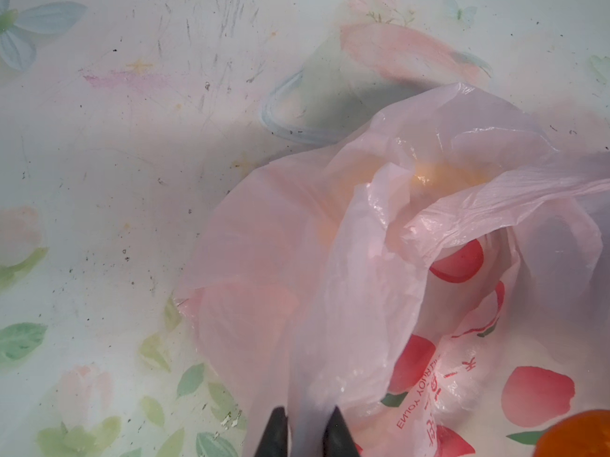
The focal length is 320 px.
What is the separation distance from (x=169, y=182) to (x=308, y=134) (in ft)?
0.455

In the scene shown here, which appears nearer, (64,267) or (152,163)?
(64,267)

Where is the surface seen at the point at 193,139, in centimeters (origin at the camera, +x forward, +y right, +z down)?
(29.8, -10.6, -7.7)

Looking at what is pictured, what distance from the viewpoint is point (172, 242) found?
27.2 centimetres

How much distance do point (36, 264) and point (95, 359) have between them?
0.285ft

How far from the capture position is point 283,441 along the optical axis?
0.077m

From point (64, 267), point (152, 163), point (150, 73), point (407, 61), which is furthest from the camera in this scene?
point (407, 61)

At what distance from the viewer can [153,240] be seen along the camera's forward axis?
0.885 ft

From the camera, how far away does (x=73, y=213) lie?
265mm

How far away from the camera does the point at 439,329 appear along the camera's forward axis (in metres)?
0.257

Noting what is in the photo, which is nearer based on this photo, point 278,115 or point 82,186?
point 82,186

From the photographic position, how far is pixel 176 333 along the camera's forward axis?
25.5 cm

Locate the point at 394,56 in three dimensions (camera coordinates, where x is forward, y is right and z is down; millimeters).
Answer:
(360, 100, -180)

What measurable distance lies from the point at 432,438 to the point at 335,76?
324 millimetres

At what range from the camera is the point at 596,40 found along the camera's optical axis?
0.419 m

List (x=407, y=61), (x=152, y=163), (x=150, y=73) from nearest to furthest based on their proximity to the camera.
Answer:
(x=152, y=163) < (x=150, y=73) < (x=407, y=61)

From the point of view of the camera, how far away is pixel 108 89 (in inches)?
11.71

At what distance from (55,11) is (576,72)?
585mm

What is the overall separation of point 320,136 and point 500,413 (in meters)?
0.266

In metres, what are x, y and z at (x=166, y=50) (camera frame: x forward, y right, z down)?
(0.317, -0.138, -0.164)

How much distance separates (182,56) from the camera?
0.318 metres

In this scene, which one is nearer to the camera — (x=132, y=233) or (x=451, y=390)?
(x=451, y=390)

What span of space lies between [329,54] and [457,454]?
363 mm
